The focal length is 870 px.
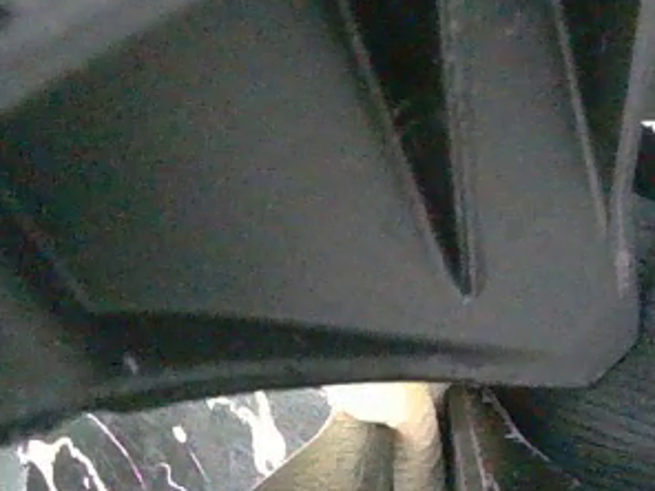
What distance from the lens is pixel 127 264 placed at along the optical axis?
65 mm

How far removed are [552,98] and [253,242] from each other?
3.4cm

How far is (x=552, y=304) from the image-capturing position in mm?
97

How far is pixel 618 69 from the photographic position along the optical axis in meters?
0.082

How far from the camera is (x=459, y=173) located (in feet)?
0.258

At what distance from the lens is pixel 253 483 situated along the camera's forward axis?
0.309 ft

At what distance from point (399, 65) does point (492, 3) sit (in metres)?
0.010

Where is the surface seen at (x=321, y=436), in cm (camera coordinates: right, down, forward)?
(-0.1, 2.4, 11.0)

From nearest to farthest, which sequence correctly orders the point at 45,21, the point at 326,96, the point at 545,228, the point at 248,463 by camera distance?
the point at 45,21, the point at 326,96, the point at 545,228, the point at 248,463

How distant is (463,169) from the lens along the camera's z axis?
78 millimetres

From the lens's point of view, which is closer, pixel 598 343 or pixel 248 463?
pixel 598 343

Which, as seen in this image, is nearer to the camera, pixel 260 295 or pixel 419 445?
pixel 260 295

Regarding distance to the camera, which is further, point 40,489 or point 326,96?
point 40,489

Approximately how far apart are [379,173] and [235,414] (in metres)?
0.133

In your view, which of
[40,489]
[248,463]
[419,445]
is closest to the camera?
[419,445]

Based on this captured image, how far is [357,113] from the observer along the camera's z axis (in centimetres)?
7.2

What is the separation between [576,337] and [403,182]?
0.038m

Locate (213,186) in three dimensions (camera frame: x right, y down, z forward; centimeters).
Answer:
(-0.8, -0.4, 6.7)

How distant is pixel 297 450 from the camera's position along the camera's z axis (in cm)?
10.4

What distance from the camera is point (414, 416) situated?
110 mm

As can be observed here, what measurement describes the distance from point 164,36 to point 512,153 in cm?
3.7

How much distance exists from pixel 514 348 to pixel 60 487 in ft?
0.637

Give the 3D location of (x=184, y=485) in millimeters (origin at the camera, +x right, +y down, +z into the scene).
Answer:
(-35, 59, 217)
